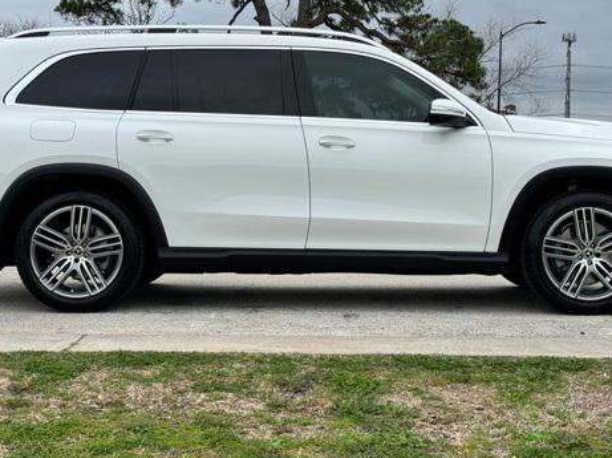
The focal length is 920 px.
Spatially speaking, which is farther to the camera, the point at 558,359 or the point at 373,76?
the point at 373,76

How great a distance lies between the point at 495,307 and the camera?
6.86 meters

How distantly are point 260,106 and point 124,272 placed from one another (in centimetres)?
148

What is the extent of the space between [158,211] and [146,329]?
2.92ft

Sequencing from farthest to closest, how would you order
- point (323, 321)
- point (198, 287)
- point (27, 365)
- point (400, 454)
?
point (198, 287) → point (323, 321) → point (27, 365) → point (400, 454)

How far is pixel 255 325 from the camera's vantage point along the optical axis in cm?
605

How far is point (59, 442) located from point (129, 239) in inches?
116

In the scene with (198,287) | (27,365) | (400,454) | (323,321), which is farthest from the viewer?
(198,287)

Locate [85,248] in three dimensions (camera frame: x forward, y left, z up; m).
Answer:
(6.37, 1.51, -0.14)

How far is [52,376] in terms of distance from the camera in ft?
14.2

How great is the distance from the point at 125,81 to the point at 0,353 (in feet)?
7.97

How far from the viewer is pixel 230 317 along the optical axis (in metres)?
6.34

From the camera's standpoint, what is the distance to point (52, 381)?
13.9 feet

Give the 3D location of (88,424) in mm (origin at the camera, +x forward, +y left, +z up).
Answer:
(3641, 850, -762)

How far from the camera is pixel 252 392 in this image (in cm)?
411

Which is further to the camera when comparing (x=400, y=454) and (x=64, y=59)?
(x=64, y=59)

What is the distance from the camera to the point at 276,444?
3446mm

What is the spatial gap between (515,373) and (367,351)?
0.85 meters

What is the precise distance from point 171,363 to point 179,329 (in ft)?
4.13

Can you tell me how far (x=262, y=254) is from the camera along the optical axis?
6.33 m

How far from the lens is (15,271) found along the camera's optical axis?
8.93 metres

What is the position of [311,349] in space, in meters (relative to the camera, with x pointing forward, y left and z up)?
(5.00, -0.03, -0.65)

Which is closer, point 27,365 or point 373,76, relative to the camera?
point 27,365
